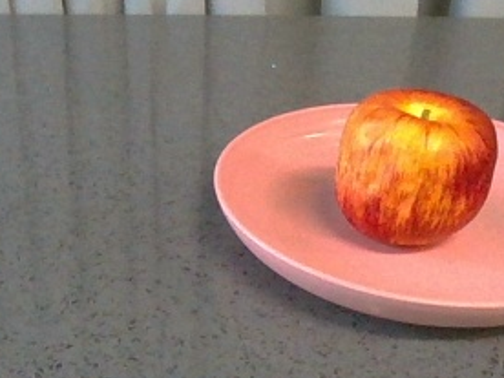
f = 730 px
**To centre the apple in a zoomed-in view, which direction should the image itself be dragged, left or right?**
left

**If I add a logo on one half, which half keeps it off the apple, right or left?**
left

